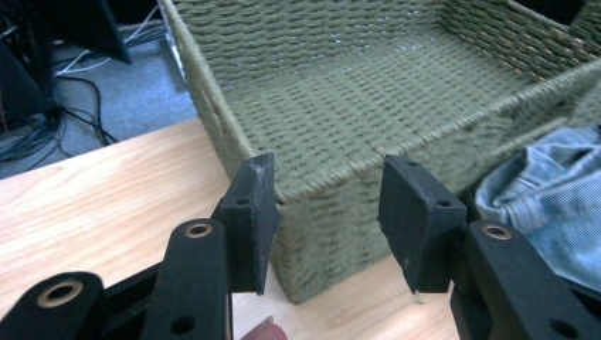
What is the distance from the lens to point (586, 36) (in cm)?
30.4

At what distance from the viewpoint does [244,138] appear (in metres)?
0.143

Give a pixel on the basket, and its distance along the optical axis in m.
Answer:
(369,99), 0.351 m

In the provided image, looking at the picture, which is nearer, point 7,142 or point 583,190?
point 583,190

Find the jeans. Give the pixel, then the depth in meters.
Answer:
(545, 197), 0.159 meters

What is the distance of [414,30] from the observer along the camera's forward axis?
447mm

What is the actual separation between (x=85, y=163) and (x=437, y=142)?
12.29 inches

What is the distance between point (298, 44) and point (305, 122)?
11.0 cm

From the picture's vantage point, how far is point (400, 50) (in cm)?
42.0

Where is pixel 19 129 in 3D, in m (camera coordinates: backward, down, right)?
(-1.241, -0.166, -1.144)

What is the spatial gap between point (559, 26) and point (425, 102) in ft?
0.493

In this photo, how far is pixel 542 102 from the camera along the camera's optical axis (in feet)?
0.598

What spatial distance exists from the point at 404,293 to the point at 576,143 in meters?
0.159

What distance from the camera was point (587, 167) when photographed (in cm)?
18.1

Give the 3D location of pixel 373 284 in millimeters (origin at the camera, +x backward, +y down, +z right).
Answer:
(-221, 82, 53)

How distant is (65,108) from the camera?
52.09 inches

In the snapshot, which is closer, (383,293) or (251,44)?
(383,293)

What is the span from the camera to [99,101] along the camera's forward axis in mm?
1355

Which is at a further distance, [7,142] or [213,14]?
[7,142]
